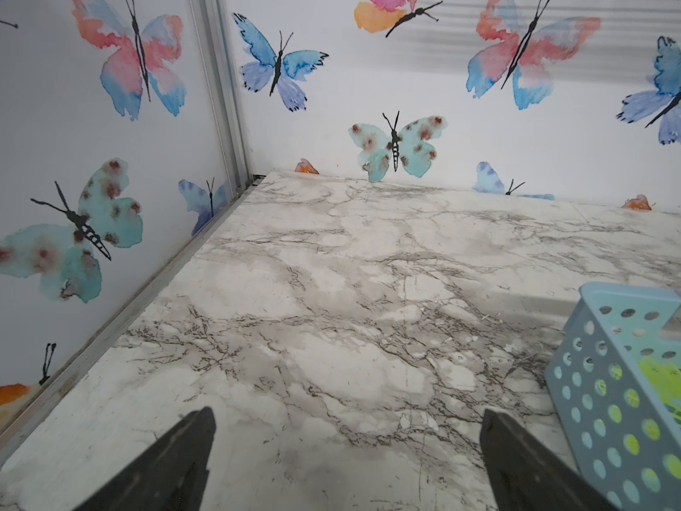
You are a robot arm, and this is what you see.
Question: which one closer to camera, pixel [163, 155] or pixel [541, 318]?
Answer: pixel [541, 318]

Question: Is pixel [14, 372] out past 10 centimetres from the camera? Reply YES or NO.
Answer: YES

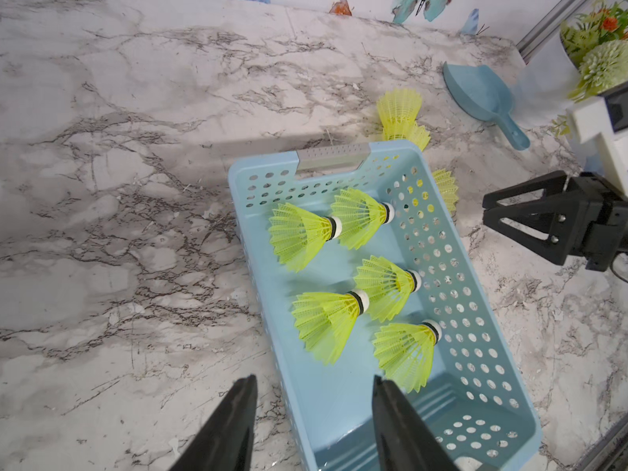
Question: Is pixel [476, 445] out past 50 centimetres from the camera? Reply YES or NO.
Answer: NO

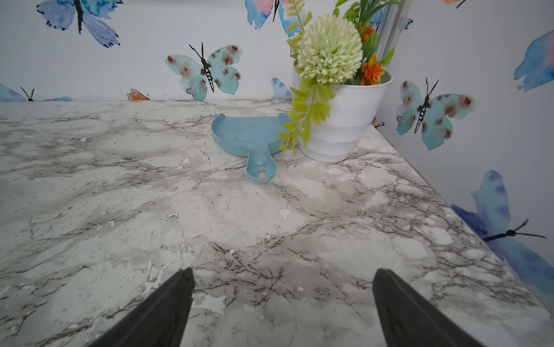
Question: Is pixel [209, 169] out past 40 centimetres from the camera? Reply YES or NO.
Answer: NO

